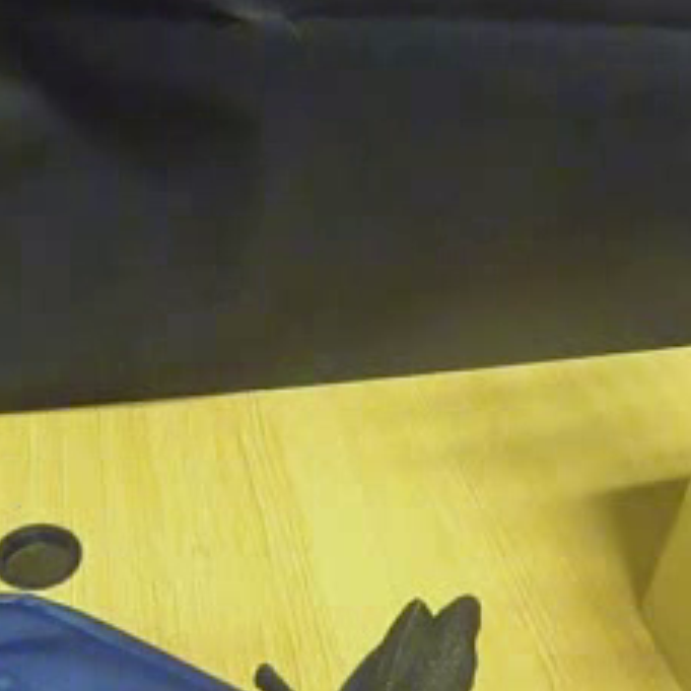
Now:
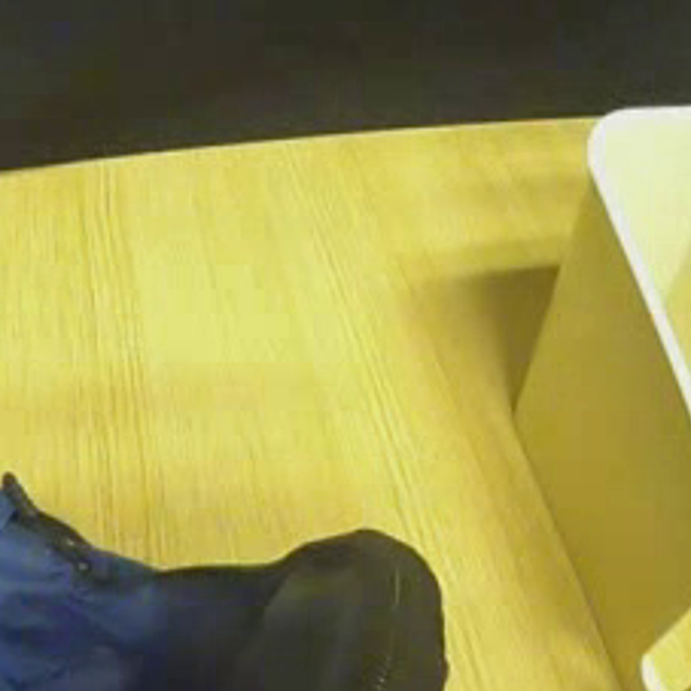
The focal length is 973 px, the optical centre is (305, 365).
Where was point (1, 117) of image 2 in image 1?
[176, 343]
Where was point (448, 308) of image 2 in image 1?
[581, 522]
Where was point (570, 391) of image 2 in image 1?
out of view
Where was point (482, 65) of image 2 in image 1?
[593, 299]
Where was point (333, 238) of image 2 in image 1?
[471, 457]
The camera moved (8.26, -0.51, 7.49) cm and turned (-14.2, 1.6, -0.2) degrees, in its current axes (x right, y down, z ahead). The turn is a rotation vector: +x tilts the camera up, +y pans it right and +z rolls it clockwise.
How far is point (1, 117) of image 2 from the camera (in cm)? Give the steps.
In image 1: (176, 343)
Lens distortion: too large to triangulate
Depth by eye ≈ 57.1 cm
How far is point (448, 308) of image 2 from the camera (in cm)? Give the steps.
In image 1: (581, 522)
Lens distortion: too large to triangulate
Depth by eye ≈ 58.1 cm
